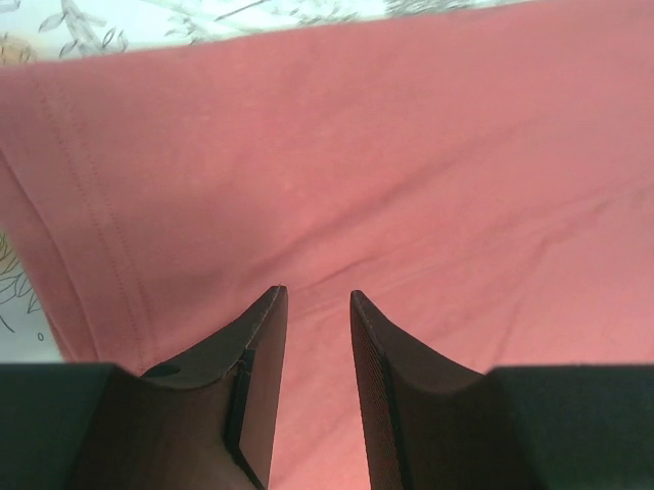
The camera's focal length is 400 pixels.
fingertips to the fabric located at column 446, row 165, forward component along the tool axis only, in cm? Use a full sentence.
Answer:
Along the tool axis, the fabric located at column 446, row 165 sits beyond the tool tip by 8.6 cm.
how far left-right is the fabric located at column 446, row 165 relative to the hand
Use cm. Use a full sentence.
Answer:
The left/right gap between the gripper fingers and the fabric located at column 446, row 165 measures 6.7 cm right.
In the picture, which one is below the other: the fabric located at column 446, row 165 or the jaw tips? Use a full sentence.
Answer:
In the picture, the jaw tips are below the fabric located at column 446, row 165.
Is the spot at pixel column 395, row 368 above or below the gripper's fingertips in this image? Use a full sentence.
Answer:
The spot at pixel column 395, row 368 appears below the gripper's fingertips in the image.
